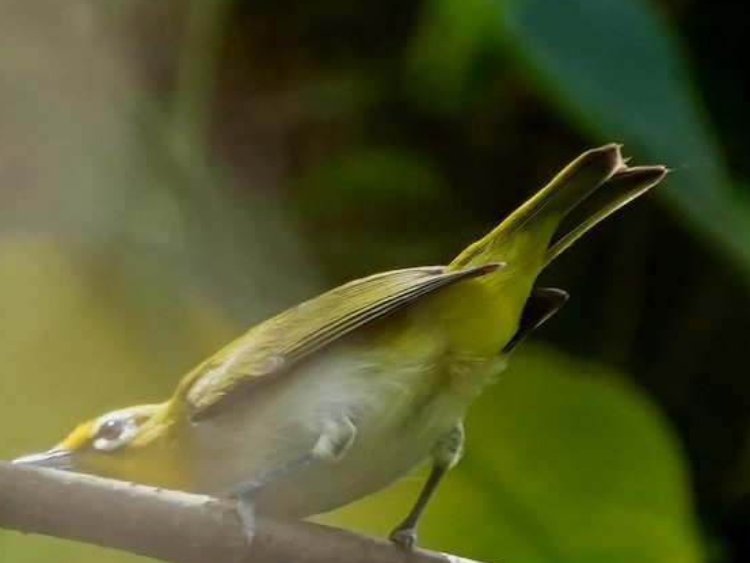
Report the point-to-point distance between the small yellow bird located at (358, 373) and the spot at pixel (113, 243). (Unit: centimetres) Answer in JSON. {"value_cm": 11.0}
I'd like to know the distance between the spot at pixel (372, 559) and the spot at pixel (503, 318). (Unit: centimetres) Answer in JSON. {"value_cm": 5.7}
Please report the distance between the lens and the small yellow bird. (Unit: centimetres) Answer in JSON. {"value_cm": 36.8}
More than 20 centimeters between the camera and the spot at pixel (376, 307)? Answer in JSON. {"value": true}
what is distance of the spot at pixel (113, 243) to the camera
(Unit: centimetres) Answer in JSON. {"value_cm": 46.8}
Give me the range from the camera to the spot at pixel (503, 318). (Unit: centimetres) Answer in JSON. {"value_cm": 35.1}
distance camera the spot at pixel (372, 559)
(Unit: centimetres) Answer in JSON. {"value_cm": 30.9}
